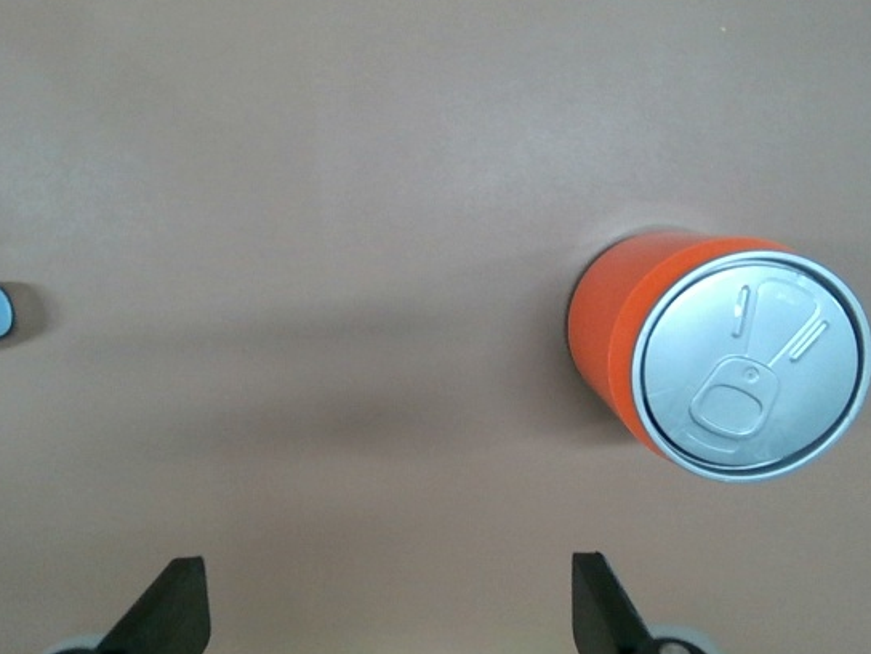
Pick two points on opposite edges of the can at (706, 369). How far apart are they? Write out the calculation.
Real size: about 16.4 cm
Edge pixels: (663, 454), (773, 242)
Apparent size = sqrt((773 - 663)^2 + (454 - 242)^2) = 239 px
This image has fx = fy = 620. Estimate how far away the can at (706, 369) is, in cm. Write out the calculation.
Distance = focal length * real size / apparent size = 620 * 16.4 / 239 = 42.5 cm
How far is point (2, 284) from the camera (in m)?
0.648
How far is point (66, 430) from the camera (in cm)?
67.8
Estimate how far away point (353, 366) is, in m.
0.649
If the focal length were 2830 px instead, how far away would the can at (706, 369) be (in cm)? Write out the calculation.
Distance = focal length * real size / apparent size = 2830 * 16.4 / 239 = 194.2 cm
